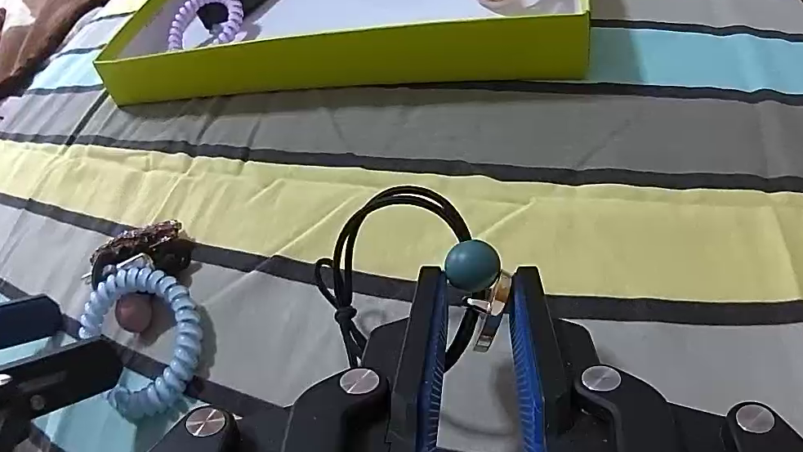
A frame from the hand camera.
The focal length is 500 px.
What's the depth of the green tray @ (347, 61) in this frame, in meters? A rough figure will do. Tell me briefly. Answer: The depth of the green tray @ (347, 61) is 0.22 m.
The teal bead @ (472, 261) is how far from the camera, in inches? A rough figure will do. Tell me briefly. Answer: The teal bead @ (472, 261) has a depth from the camera of 4 in.
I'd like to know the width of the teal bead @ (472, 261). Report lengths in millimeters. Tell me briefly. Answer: Width-wise, the teal bead @ (472, 261) comes in at 13 mm.
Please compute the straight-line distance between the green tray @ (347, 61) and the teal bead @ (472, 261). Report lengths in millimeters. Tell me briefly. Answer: The straight-line distance between the green tray @ (347, 61) and the teal bead @ (472, 261) is 137 mm.
